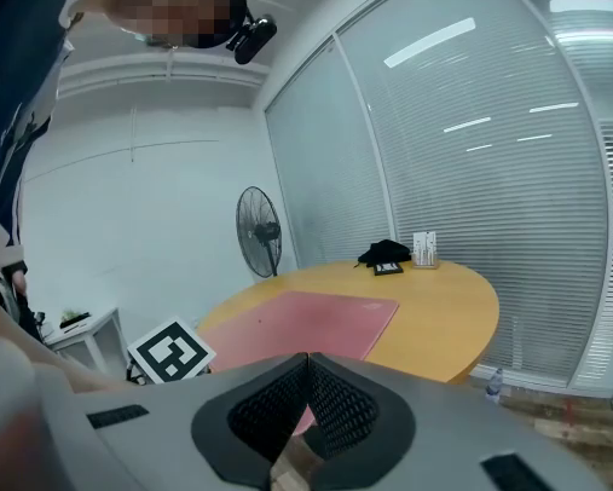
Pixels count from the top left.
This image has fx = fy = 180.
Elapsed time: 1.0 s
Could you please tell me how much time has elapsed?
The elapsed time is 1.0 s.
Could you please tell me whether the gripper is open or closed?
The gripper appears to be closed, with its two fingers meeting at the tips.
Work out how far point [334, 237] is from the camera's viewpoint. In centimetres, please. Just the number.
136
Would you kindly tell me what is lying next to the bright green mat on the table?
The mat on the table is actually pink rather than bright green, and a black cloth-like item lies beyond it.
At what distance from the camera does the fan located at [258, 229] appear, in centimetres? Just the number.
147
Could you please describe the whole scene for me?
This is a wide-angle view of a white-walled room with large glass panels and blinds on the right. A rounded table with a mat on it stands in the middle, with a few items near its far edge and a fan behind it. Part of a person is visible at the left and top of the view, and the gripper is at the bottom.
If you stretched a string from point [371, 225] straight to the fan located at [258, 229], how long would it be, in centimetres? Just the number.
88
